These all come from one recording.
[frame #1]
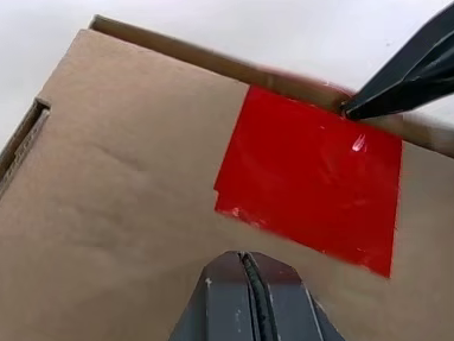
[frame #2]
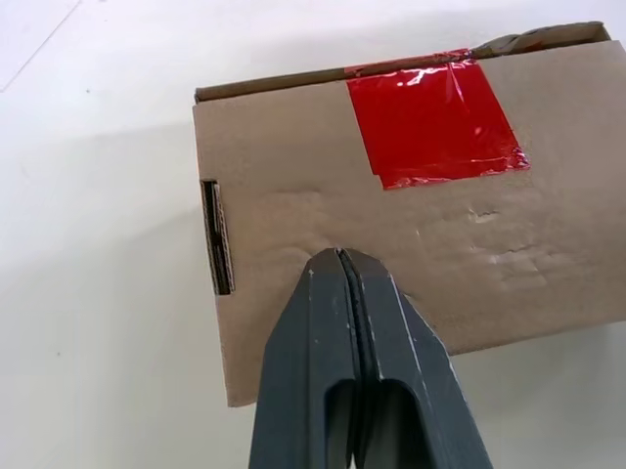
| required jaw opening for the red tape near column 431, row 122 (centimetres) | 4 |
